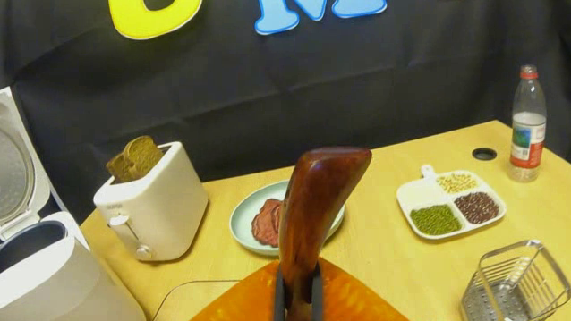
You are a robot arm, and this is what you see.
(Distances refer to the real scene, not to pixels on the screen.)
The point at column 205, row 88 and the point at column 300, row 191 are 720 mm apart.
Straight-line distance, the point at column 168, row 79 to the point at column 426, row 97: 717 mm.
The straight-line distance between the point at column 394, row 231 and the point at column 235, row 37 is 629 mm.
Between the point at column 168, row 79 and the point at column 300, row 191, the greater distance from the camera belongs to the point at column 168, row 79.
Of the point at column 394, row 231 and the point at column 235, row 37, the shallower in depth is the point at column 394, row 231.
